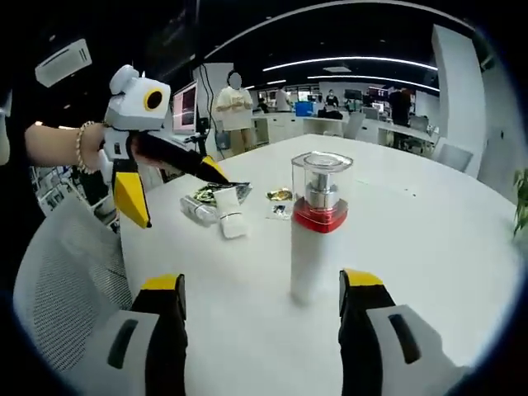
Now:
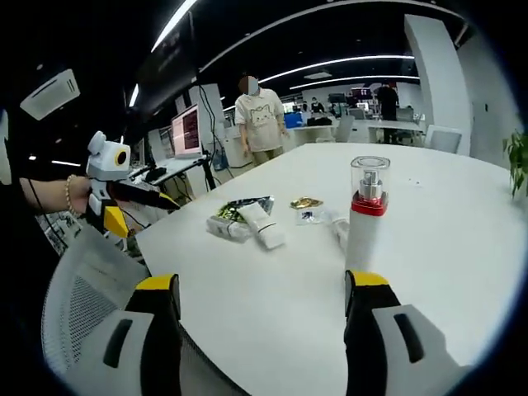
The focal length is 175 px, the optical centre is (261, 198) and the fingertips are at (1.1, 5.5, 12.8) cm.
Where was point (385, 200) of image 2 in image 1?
[342, 211]
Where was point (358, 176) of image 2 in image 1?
[304, 177]
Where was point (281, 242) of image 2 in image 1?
[241, 234]
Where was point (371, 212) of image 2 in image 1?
[314, 226]
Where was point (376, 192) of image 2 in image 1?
[327, 200]
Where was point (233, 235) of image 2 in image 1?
[200, 218]
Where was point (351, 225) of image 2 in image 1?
[293, 234]
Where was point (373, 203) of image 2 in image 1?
[320, 214]
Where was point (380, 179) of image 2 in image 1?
[336, 184]
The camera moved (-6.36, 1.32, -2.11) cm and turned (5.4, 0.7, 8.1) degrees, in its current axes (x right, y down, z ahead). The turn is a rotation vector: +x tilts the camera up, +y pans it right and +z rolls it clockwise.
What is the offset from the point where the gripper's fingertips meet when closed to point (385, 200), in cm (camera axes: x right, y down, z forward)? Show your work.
In image 1: (342, 211)
Lens distortion: too large to triangulate
Estimated depth ≈ 13.9 cm
Right of the camera ≈ 12.1 cm
Down from the camera ≈ 0.2 cm
From the fingertips = (right, down, depth) - fingertips = (12.1, 0.2, 13.9) - (1.1, 5.5, 12.8) = (11.0, -5.3, 1.1) cm
If I closed now, would that point be between the fingertips? no
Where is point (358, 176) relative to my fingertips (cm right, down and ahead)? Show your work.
In image 1: (304, 177)
Lens distortion: too large to triangulate
Estimated depth ≈ 14.8 cm
Right of the camera ≈ 9.3 cm
Down from the camera ≈ -2.1 cm
From the fingertips = (right, down, depth) - fingertips = (9.3, -2.1, 14.8) - (1.1, 5.5, 12.8) = (8.2, -7.6, 2.0) cm
If I closed now, would that point be between the fingertips? no
